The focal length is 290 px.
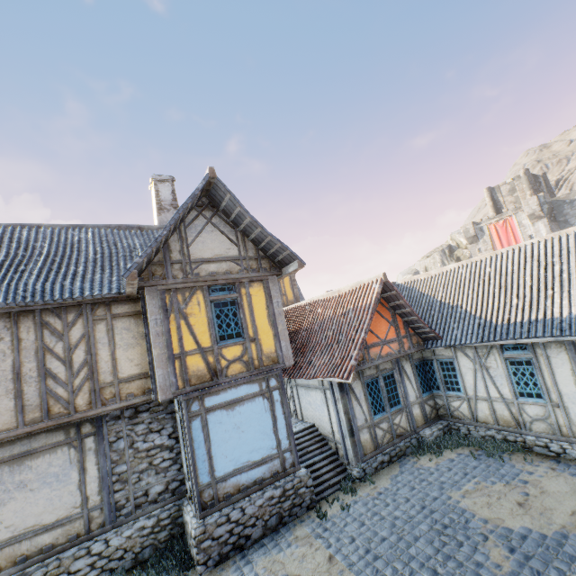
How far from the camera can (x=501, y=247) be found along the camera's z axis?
37750mm

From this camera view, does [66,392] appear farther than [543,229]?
No

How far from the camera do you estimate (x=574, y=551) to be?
17.7 feet

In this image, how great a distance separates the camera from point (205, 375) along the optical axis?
8023 mm

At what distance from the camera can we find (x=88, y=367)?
296 inches

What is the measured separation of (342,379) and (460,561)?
4.37 meters

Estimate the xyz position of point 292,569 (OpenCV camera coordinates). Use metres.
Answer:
(0.11, 6.16, 6.31)

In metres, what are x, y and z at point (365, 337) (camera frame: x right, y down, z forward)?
(2.48, 1.56, 9.16)

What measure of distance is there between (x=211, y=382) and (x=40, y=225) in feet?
25.2

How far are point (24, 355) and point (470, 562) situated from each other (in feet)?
35.1

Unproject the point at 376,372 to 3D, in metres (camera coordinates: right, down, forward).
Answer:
(3.27, 3.11, 10.63)

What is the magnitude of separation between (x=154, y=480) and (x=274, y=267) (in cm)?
713

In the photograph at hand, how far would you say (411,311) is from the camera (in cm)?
1056

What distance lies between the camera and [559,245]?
9266mm

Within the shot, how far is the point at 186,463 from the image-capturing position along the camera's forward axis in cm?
778

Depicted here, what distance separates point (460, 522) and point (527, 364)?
5.10 metres

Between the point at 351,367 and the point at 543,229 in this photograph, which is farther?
the point at 543,229

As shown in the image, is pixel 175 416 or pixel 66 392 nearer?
pixel 66 392

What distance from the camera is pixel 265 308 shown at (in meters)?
9.36

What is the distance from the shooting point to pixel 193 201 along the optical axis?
8.04m

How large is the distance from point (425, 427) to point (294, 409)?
5125 millimetres

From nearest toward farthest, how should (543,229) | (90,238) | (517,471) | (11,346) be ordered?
(11,346), (517,471), (90,238), (543,229)

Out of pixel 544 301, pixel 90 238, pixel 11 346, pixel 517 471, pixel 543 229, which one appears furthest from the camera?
pixel 543 229
